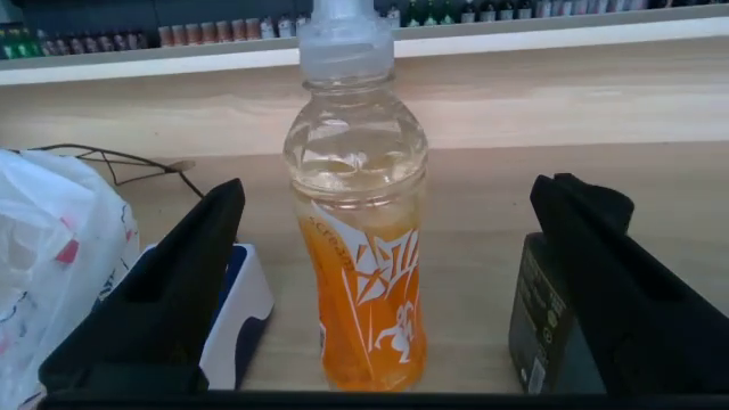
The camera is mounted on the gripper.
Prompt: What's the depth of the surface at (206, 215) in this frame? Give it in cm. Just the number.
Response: 10.0

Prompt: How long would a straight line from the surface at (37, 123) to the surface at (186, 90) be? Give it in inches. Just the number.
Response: 11.8

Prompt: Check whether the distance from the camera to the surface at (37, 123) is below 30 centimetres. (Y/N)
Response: N.

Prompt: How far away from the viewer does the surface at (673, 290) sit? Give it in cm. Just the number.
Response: 7.8

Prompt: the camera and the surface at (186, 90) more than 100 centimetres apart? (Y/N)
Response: N.

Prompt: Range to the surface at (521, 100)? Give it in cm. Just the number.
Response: 48.6

